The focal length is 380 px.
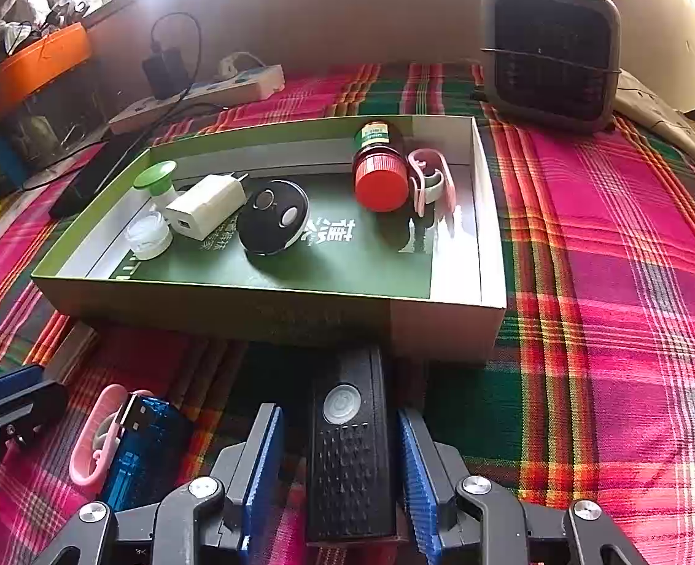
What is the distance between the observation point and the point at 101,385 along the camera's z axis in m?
0.153

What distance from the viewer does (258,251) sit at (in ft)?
0.618

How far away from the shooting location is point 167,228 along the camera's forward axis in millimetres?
211

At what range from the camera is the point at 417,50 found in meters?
0.417

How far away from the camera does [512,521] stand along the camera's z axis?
60 mm

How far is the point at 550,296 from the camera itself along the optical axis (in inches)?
6.05

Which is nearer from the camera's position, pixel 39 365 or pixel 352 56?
pixel 39 365

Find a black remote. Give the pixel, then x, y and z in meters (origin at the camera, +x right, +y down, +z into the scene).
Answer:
(352, 448), at (0.001, 0.045, 0.097)

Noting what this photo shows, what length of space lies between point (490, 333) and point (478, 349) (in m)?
0.011

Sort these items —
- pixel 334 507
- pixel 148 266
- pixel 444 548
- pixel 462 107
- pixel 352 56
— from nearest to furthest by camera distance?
pixel 444 548 → pixel 334 507 → pixel 148 266 → pixel 462 107 → pixel 352 56

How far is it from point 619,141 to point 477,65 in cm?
21.5

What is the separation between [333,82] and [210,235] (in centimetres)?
29.0

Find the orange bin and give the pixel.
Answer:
(31,67)

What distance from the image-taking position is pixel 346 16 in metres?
0.403

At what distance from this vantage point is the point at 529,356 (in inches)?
5.33

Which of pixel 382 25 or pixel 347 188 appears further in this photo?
pixel 382 25

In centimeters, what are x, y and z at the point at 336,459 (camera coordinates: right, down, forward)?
(-0.3, 4.8, 9.6)

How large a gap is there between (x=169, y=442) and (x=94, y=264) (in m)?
0.159

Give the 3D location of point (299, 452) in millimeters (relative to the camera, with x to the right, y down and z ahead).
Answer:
(-17, 60, 123)
